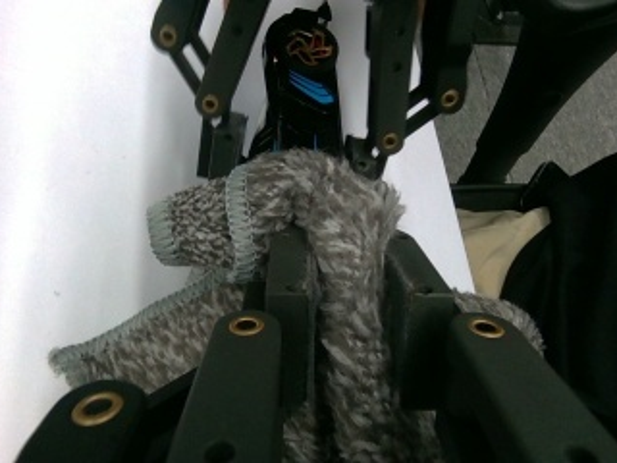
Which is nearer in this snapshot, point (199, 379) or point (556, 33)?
point (199, 379)

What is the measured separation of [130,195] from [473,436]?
170 millimetres

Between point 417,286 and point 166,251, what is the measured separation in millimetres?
52

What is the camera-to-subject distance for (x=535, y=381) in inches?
2.25

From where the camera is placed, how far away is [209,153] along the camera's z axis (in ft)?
0.49

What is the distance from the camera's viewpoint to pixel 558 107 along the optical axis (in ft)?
1.25

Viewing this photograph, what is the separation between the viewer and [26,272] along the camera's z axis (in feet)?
0.56

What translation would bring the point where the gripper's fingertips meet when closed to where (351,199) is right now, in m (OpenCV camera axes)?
(0.001, -0.013, -0.024)

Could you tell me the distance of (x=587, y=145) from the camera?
1045mm

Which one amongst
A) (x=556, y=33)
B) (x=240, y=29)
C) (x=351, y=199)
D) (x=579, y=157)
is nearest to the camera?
(x=351, y=199)

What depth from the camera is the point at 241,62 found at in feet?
0.41

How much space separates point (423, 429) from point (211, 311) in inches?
1.95

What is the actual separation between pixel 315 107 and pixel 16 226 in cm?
13.8

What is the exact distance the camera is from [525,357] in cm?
6.2

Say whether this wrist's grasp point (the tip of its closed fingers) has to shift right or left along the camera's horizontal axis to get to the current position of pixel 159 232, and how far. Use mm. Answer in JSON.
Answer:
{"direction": "left", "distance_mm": 41}

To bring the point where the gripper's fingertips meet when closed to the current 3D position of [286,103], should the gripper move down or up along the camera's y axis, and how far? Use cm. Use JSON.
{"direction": "up", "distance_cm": 5.2}

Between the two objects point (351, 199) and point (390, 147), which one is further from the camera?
point (390, 147)

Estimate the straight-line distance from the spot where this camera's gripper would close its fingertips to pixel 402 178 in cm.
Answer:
10.7

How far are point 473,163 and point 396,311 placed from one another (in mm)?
442

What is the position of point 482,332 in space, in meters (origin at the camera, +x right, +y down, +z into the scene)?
(0.029, 0.017, 0.069)

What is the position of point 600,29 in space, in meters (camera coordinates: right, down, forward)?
(0.194, -0.134, 0.279)

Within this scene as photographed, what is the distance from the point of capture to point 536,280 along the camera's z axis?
0.968 feet

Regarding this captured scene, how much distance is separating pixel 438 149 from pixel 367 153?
0.08m

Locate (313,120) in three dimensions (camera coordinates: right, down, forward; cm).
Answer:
(0.2, -4.0, 15.1)

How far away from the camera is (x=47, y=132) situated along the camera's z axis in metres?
0.19

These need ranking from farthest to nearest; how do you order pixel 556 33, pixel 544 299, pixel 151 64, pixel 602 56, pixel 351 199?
pixel 602 56
pixel 544 299
pixel 556 33
pixel 151 64
pixel 351 199

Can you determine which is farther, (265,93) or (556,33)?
(556,33)
